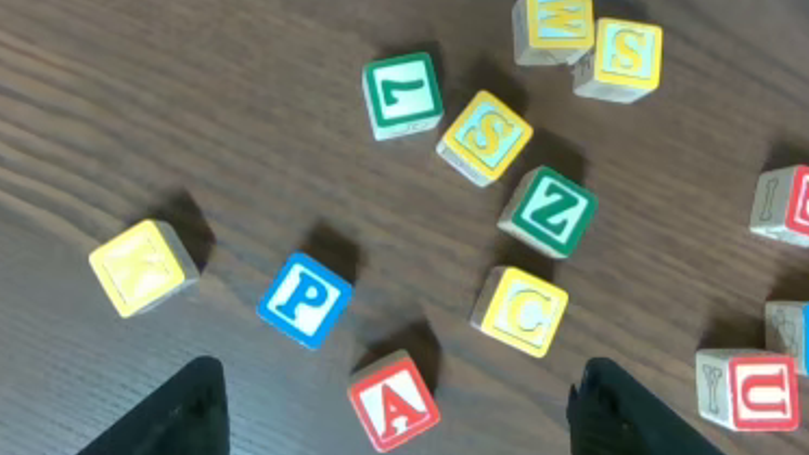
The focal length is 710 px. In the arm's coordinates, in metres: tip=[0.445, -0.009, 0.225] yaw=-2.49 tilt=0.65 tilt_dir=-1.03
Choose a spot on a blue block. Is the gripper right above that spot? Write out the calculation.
Blue block: pixel (306, 300)
Going straight down, the gripper lands at: (349, 317)
Error right in the picture ≈ -0.018 m
Error up in the picture ≈ 0.008 m
Picture right, in the arm's axes = (cos(yaw), sin(yaw)) = (cos(-2.49), sin(-2.49)) = (-0.795, -0.606)
Picture up, in the arm's axes = (-sin(yaw), cos(yaw)) = (0.606, -0.795)
Move = error right × picture right + error up × picture up = -0.018 × (-0.795, -0.606) + 0.008 × (0.606, -0.795) = (0.019, 0.005) m
Target = tip + move = (0.445, -0.009) + (0.019, 0.005) = (0.464, -0.004) m
Length of the move = √(0.019² + 0.005²) = 0.01965 m
Lined up (within 0.02 m)? 0.01965 < 0.02, so yes
